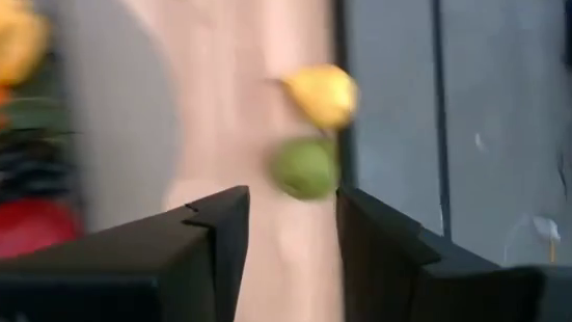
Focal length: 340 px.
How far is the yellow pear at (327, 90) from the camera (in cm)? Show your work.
Real size ≈ 6.7 cm
Edge pixels: (303, 110), (347, 75)
Size in the image = √((347 - 303)² + (110 - 75)²) = 56 px
Distance from the camera = focal length × real size / size in the image = 340 × 6.7 / 56 = 40.7 cm
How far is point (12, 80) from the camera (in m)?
0.271
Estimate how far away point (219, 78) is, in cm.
39.1
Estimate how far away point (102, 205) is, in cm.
34.4
